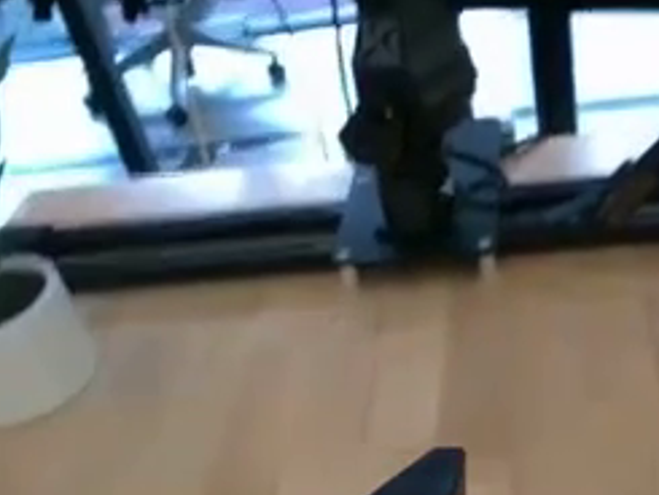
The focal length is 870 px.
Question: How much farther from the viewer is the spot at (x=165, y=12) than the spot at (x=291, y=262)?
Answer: Approx. 89.2 inches.

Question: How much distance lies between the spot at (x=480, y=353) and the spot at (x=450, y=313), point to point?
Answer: Approx. 2.1 inches.

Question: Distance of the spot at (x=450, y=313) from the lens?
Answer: Approx. 24.7 inches.

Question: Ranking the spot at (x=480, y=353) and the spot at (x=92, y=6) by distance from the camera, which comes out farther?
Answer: The spot at (x=92, y=6).

